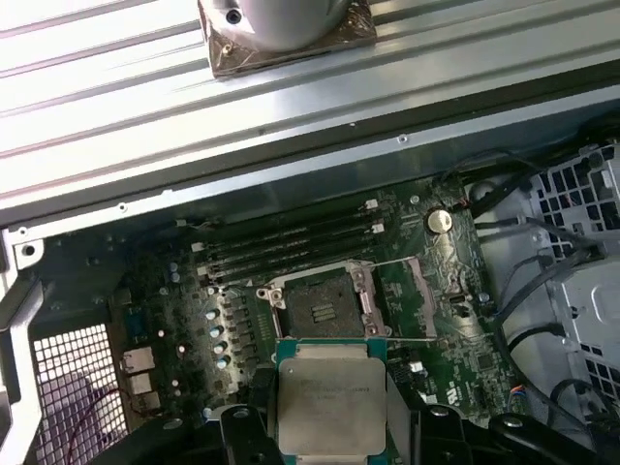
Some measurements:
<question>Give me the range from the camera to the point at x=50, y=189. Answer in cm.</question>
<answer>Approx. 36.2cm</answer>
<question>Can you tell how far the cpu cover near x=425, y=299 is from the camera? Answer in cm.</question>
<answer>Approx. 32.4cm</answer>
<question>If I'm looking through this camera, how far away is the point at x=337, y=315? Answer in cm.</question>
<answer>Approx. 32.0cm</answer>
